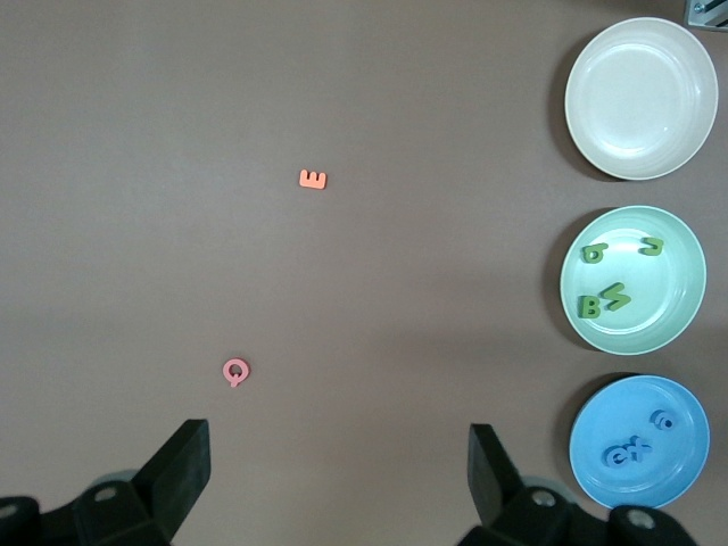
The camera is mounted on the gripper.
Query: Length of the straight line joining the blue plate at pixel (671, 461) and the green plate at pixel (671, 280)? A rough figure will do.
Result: 26 cm
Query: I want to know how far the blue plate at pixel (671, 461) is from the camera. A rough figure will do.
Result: 63 cm
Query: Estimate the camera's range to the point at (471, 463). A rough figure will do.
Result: 15 cm
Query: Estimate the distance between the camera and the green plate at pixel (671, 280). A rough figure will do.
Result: 59 cm
